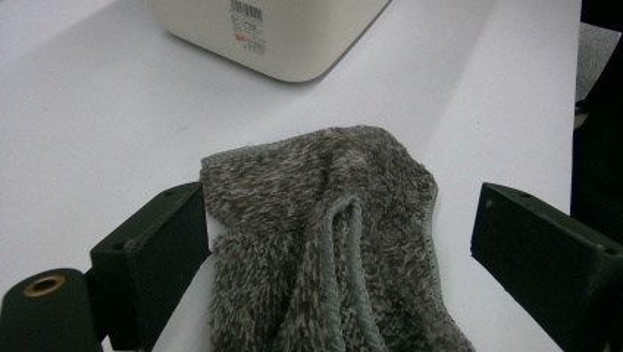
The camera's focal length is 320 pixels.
(1) how much behind the cloth at pixel <331, 242> is the tub at pixel <279, 37>
Solution: It's 102 mm farther away.
(2) What depth does the camera see the surface at <393, 301> at?
Solution: Roughly 110 mm.
(3) Quick one: depth of the surface at <562, 47>?
Solution: It's about 296 mm away.
(4) Taking depth into account, what's the distance between the tub at pixel <279, 37> and the cloth at pixel <331, 242>?
Solution: They're about 155 mm apart.
(5) Straight-line distance, the surface at <534, 179> to the surface at <393, 301>?
Solution: I get 165 mm.
(6) Which is the closer of the two, the surface at <351, 71> or the surface at <572, 225>?
Solution: The surface at <572, 225>, I think.
